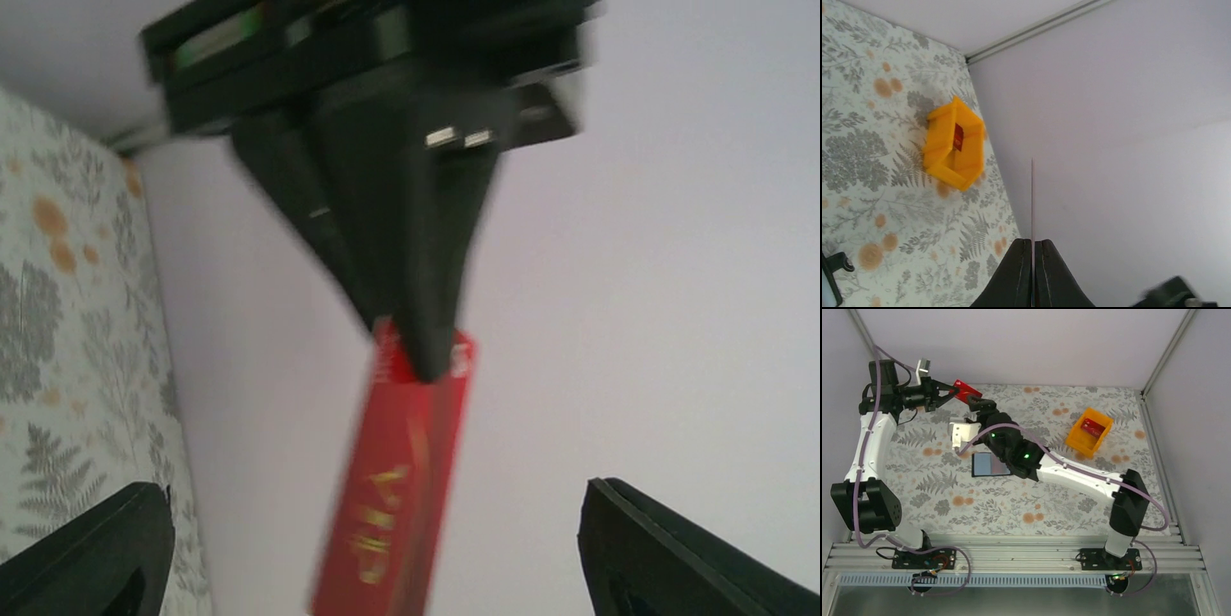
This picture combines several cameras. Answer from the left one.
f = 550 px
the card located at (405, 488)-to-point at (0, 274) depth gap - 30 cm.
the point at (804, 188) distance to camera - 50 cm.
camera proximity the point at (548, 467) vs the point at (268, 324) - The point at (548, 467).
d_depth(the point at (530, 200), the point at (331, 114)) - 44 cm.
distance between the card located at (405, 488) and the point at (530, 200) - 46 cm.
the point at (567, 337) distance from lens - 52 cm.
